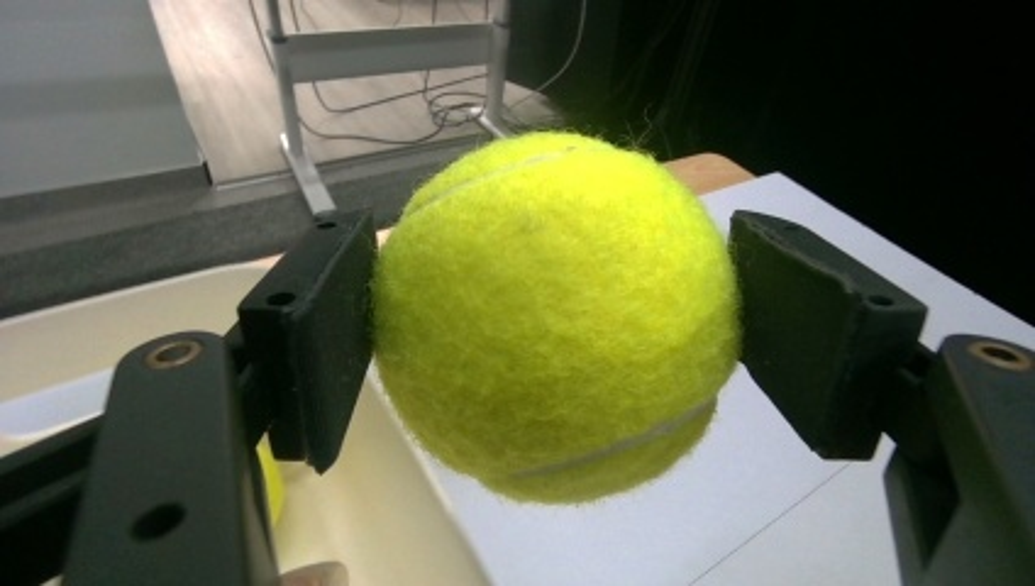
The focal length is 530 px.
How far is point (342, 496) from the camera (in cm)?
29.9
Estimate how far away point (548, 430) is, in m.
0.088
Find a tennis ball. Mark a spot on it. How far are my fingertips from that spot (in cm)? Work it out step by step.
Where the fingertips would meet: at (540, 269), depth ~ 10.8 cm
Tennis ball: at (555, 286), depth ~ 8.6 cm
Ahead = object depth - fingertip depth = 8.6 - 10.8 = -2.2 cm
Right of the fingertips ~ 0.2 cm
Down from the fingertips ~ 0.4 cm
Total distance = sqrt(ahead**2 + right**2 + down**2) = sqrt((-2.2)**2 + 0.2**2 + 0.4**2) = 2.2 cm
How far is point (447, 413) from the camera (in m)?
0.094
